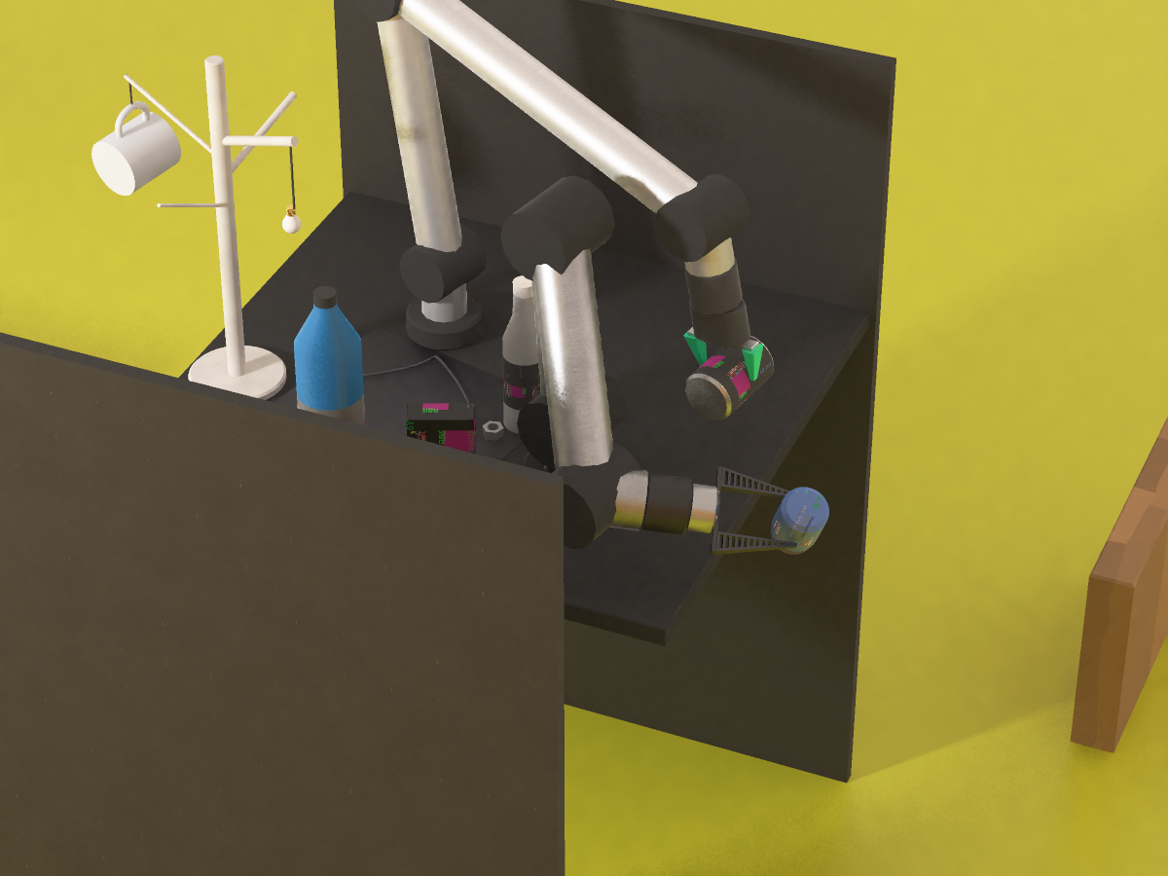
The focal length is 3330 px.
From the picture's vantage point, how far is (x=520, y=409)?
179.11 inches

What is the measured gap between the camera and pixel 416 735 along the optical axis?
398.4cm

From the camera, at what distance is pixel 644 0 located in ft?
24.502

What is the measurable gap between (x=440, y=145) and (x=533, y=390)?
371 mm

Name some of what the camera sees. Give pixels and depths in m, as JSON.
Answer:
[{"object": "nut", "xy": [492, 430], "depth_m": 4.558}, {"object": "bulb", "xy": [291, 221], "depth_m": 4.421}]

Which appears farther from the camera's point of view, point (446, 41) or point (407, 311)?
point (407, 311)

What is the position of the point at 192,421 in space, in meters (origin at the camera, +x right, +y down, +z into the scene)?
(-0.452, -0.019, 3.845)

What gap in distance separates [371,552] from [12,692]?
2.138 ft

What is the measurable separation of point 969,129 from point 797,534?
9.668 ft

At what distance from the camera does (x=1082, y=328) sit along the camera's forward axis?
6.407m

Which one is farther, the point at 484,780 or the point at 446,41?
the point at 446,41

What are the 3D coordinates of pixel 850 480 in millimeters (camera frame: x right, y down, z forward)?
(400, 64, 5007)

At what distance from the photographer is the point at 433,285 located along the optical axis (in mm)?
4677

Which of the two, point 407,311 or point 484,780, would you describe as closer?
point 484,780

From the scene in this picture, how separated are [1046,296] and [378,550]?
292.1 centimetres

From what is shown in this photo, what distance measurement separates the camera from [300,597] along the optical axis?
393.3cm

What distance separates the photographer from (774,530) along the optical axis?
4.265 m

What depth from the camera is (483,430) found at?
14.987 ft
